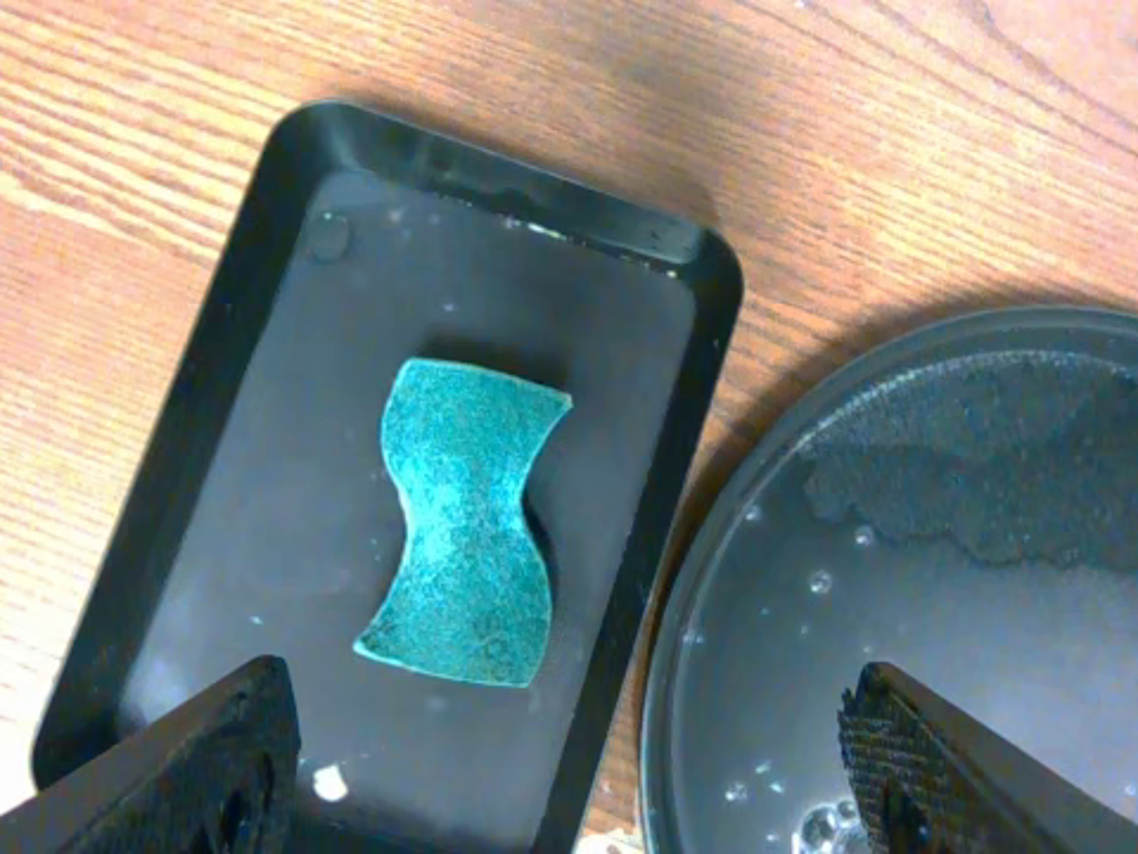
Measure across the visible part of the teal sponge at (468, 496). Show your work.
Physical size ≈ 11.2 cm
Edges: (448, 677), (483, 371)
Apparent size = √((483 − 448)² + (677 − 371)²) = 308 px
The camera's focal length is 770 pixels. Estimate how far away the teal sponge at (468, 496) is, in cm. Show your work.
Distance = focal length × physical size ÷ apparent size = 770 × 11.2 ÷ 308 = 28.0 cm
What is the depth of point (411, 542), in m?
0.283
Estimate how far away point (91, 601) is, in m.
0.261
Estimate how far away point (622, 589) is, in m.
0.313
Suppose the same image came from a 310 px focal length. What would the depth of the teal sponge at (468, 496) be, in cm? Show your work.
Distance = focal length × physical size ÷ apparent size = 310 × 11.2 ÷ 308 = 11.3 cm
